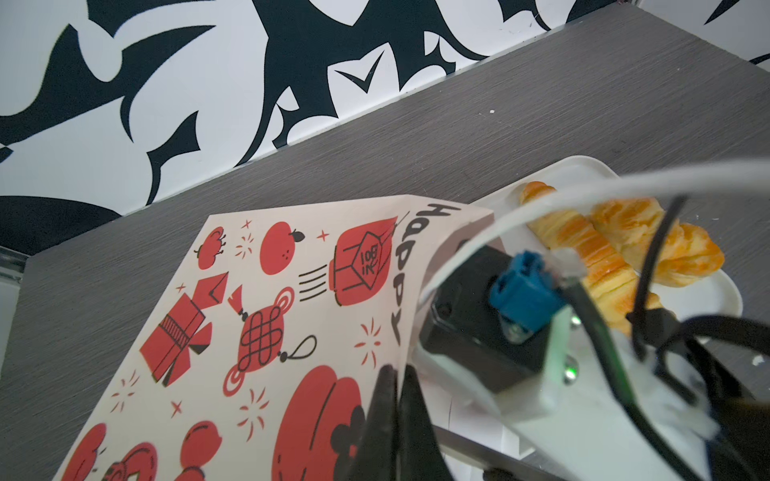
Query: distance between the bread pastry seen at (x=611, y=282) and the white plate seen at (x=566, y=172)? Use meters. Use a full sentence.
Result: The white plate seen at (x=566, y=172) lies at a distance from the bread pastry seen at (x=611, y=282) of about 0.153 m.
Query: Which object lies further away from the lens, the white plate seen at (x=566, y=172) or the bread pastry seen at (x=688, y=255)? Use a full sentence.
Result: Between the white plate seen at (x=566, y=172) and the bread pastry seen at (x=688, y=255), the one lying at greater depth is the white plate.
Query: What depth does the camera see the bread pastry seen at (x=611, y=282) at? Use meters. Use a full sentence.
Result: The camera depth at the bread pastry seen at (x=611, y=282) is 0.263 m.
